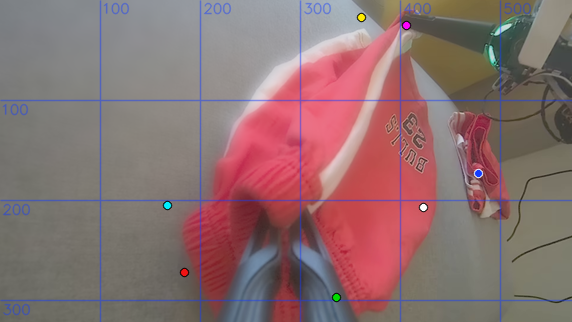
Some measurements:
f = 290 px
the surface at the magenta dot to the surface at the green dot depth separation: 22.4cm
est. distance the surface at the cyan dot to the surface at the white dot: 20.8cm
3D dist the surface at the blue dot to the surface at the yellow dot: 29.7cm
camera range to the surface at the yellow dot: 40.2cm
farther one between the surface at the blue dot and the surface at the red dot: the surface at the blue dot
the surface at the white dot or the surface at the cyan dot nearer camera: the surface at the cyan dot
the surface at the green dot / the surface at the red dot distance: 8.6cm
